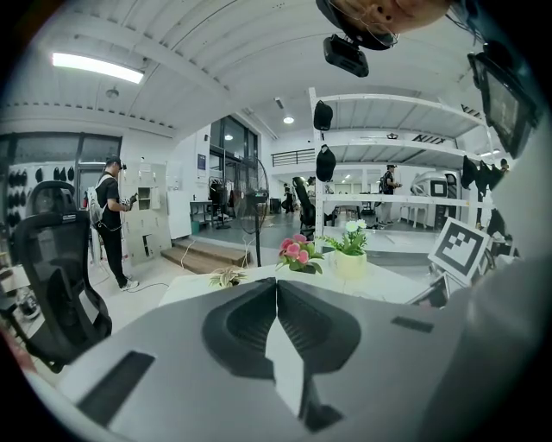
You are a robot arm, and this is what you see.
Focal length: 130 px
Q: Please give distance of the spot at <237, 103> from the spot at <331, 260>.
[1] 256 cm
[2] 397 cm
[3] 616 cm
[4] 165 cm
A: [1] 256 cm
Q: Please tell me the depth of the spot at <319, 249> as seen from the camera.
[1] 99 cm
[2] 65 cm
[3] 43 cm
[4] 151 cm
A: [1] 99 cm
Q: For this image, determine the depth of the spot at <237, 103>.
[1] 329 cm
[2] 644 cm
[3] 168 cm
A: [3] 168 cm
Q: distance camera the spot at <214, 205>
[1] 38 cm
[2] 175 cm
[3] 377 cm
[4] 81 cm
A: [3] 377 cm
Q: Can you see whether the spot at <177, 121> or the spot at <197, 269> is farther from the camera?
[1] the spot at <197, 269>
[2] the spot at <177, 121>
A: [2] the spot at <177, 121>
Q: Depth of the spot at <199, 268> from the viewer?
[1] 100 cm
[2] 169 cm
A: [2] 169 cm
